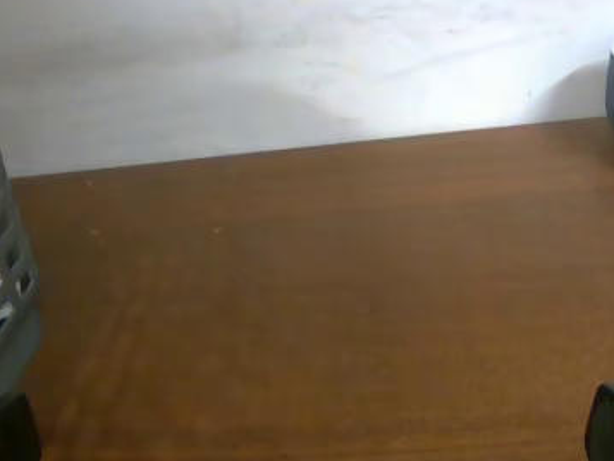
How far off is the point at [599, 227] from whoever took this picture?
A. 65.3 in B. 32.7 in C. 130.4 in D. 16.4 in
D. 16.4 in

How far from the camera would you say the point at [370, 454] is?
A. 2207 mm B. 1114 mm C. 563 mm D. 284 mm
D. 284 mm

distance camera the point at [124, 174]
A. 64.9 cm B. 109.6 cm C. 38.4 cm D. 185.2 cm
A. 64.9 cm

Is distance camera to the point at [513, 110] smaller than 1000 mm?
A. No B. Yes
B. Yes

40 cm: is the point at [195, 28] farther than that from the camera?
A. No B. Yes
B. Yes

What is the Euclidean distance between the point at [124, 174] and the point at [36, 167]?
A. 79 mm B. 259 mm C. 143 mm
C. 143 mm

